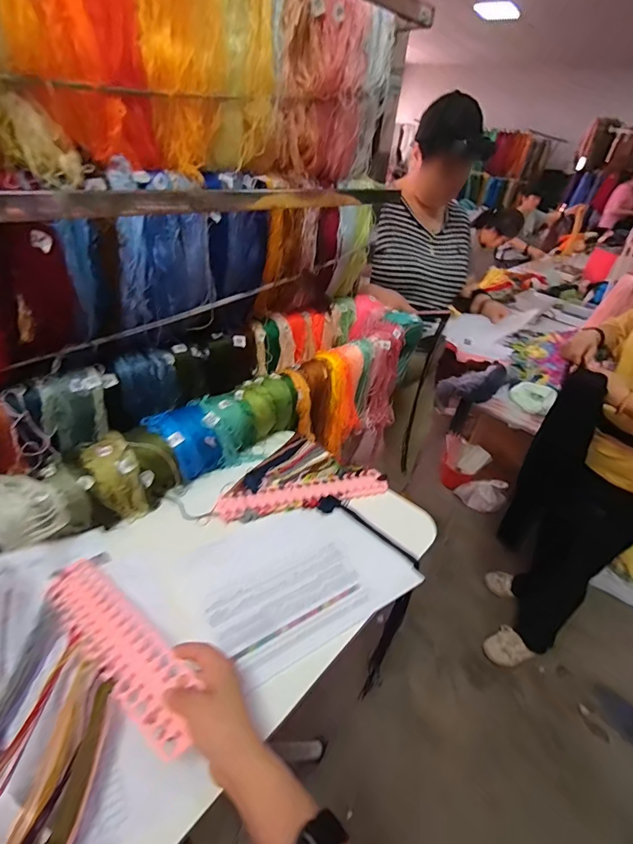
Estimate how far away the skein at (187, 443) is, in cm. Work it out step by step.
Edge pixels: (168, 411), (201, 476)
True span ≈ 12.7 cm
Span in the image = √((201 − 168)² + (476 − 411)²) = 73 px
Focal length ≈ 400 px
Depth = focal length × true span / span in the image = 400 × 12.7 / 73 = 69.6 cm
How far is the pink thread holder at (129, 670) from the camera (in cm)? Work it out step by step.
Edge pixels: (58, 574), (191, 745)
True span ≈ 23.5 cm
Span in the image = √((191 − 58)² + (745 − 574)²) = 217 px
Depth = focal length × true span / span in the image = 400 × 23.5 / 217 = 43.3 cm
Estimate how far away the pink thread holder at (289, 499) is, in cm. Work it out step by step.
Edge pixels: (212, 510), (387, 482)
True span ≈ 30.5 cm
Span in the image = √((387 − 212)² + (510 − 482)²) = 177 px
Depth = focal length × true span / span in the image = 400 × 30.5 / 177 = 68.9 cm
